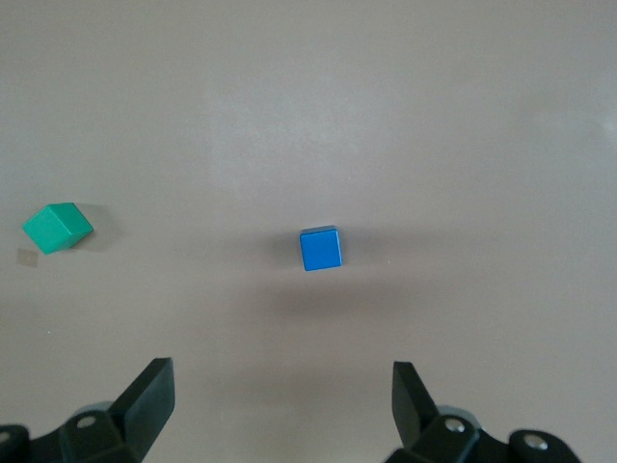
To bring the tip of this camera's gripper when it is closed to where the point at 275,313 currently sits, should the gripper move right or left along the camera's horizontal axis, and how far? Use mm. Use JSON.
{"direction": "left", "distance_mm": 42}

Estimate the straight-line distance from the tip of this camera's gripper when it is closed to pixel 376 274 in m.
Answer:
0.393

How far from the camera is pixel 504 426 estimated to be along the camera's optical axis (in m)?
0.577

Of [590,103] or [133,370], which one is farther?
[133,370]

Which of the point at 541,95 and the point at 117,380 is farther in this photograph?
the point at 117,380

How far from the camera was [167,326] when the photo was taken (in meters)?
0.558

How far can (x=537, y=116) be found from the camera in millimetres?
507

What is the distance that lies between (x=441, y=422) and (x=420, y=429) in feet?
0.037

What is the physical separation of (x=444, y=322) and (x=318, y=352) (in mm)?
193

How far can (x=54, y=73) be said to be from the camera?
505 millimetres

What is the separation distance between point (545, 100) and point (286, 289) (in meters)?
0.444

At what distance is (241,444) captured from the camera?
587 millimetres

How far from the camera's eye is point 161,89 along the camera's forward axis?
0.506 m

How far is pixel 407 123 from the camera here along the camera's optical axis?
510 millimetres

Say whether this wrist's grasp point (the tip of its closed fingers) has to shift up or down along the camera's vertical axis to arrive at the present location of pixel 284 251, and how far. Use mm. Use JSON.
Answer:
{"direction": "up", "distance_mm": 34}

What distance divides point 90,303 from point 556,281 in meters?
0.691

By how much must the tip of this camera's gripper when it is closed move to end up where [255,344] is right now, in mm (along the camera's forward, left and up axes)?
(397, 72, -108)

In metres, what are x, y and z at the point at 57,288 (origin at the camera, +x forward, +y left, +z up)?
(0.551, 0.378, -0.083)

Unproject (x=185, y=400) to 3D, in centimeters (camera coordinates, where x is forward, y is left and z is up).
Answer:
(57.6, 19.5, -26.1)

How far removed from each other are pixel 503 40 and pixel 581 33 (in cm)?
10.2

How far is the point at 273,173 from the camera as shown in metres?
0.522

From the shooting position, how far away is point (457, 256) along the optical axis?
537 millimetres

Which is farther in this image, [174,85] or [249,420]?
[249,420]

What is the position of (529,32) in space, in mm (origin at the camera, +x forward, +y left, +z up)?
(491, -291, 267)

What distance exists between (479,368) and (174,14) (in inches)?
26.25
